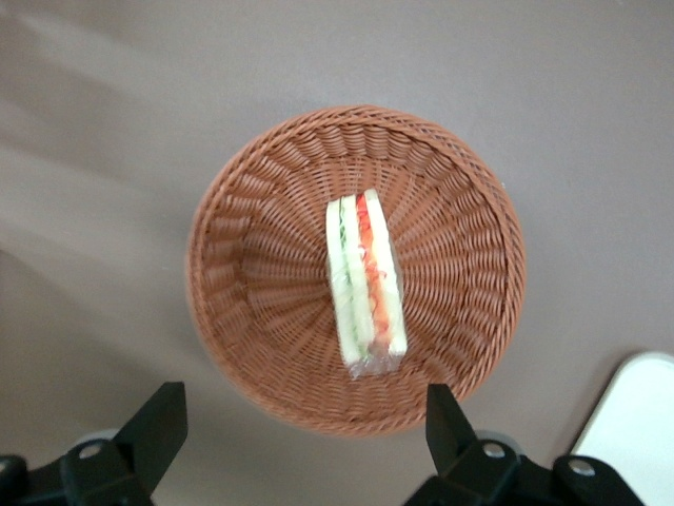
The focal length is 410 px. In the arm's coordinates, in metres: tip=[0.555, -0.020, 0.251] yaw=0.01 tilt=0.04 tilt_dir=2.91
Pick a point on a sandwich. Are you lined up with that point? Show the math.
Sandwich: at (363, 285)
Where the gripper would land: (331, 296)
Offset right in the picture ~ 0.025 m
Offset up in the picture ~ 0.010 m
Picture right, in the arm's axes = (cos(yaw), sin(yaw)) = (cos(0.01), sin(0.01)) = (1.000, 0.010)
Picture up, in the arm's axes = (-sin(yaw), cos(yaw)) = (-0.010, 1.000)
Move = offset right * picture right + offset up * picture up = 0.025 * (1.000, 0.010) + 0.010 * (-0.010, 1.000) = (0.025, 0.010) m
Target = tip + move = (0.555, -0.020) + (0.025, 0.010) = (0.580, -0.010) m
Distance to move = sqrt(0.025**2 + 0.010**2) = 0.027 m
Lined up (within 0.02 m)? 0.027 >= 0.02, so no
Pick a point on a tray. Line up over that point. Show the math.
Tray: at (641, 421)
Where the gripper would land: (331, 296)
Offset right in the picture ~ 0.315 m
Offset up in the picture ~ -0.160 m
Picture right, in the arm's axes = (cos(yaw), sin(yaw)) = (cos(0.01), sin(0.01)) = (1.000, 0.010)
Picture up, in the arm's axes = (-sin(yaw), cos(yaw)) = (-0.010, 1.000)
Move = offset right * picture right + offset up * picture up = 0.315 * (1.000, 0.010) + (-0.160) * (-0.010, 1.000) = (0.317, -0.157) m
Target = tip + move = (0.555, -0.020) + (0.317, -0.157) = (0.872, -0.177) m
Distance to move = sqrt(0.317**2 + (-0.157)**2) = 0.354 m
Lined up before moving (within 0.02 m)? 0.354 >= 0.02, so no
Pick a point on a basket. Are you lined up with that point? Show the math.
Basket: at (242, 212)
Where the gripper would land: (331, 296)
Offset right in the picture ~ -0.085 m
Offset up in the picture ~ 0.062 m
Picture right, in the arm's axes = (cos(yaw), sin(yaw)) = (cos(0.01), sin(0.01)) = (1.000, 0.010)
Picture up, in the arm's axes = (-sin(yaw), cos(yaw)) = (-0.010, 1.000)
Move = offset right * picture right + offset up * picture up = -0.085 * (1.000, 0.010) + 0.062 * (-0.010, 1.000) = (-0.086, 0.061) m
Target = tip + move = (0.555, -0.020) + (-0.086, 0.061) = (0.469, 0.041) m
Distance to move = sqrt((-0.086)**2 + 0.061**2) = 0.105 m
Lined up (within 0.02 m)? 0.105 >= 0.02, so no
